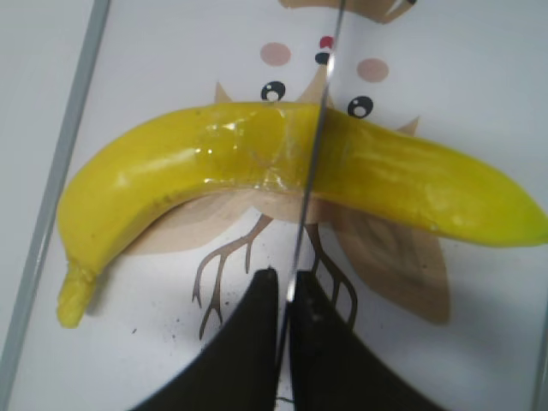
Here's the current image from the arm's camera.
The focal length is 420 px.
depth of the surface at 193,68
In centimetres, please.
18.1 cm from the camera.
Quick one: depth of the surface at 106,312 in centimetres?
I'd estimate 17.3 cm.
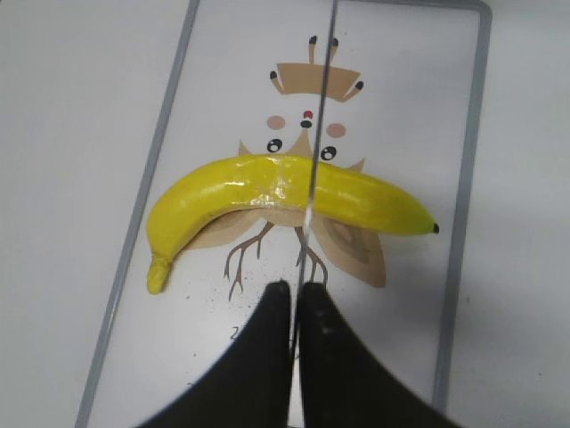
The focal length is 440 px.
depth of the surface at 542,324
In centimetres, please.
26.8 cm from the camera.
Quick one: depth of the surface at 243,142 in centimetres?
I'd estimate 31.6 cm.
